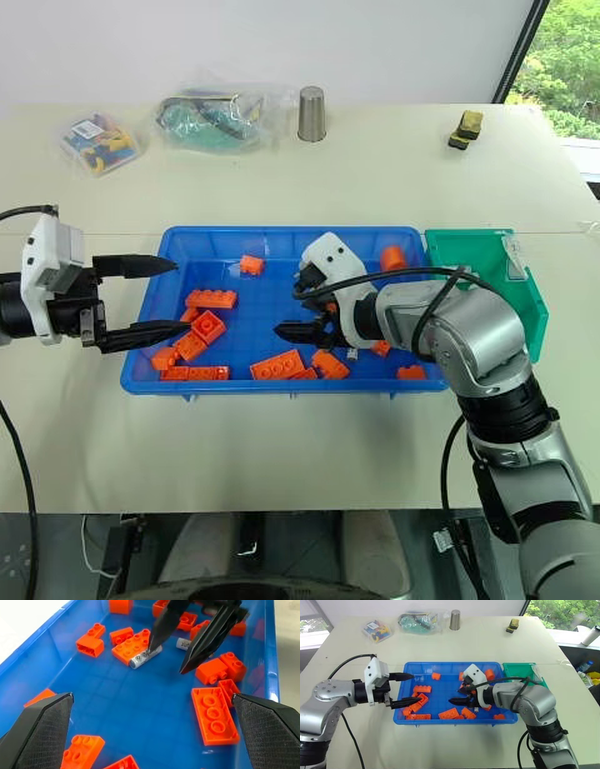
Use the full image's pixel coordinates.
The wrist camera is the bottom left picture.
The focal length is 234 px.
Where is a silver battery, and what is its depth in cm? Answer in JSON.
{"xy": [145, 655], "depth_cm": 27.8}
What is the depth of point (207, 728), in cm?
20.8
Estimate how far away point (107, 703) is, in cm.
24.6
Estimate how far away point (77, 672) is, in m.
0.277
